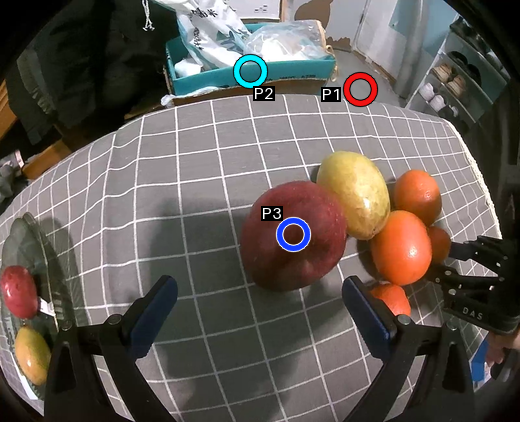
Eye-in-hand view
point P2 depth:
29.3 cm.
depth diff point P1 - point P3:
77.8 cm.
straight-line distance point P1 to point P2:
98.7 cm.
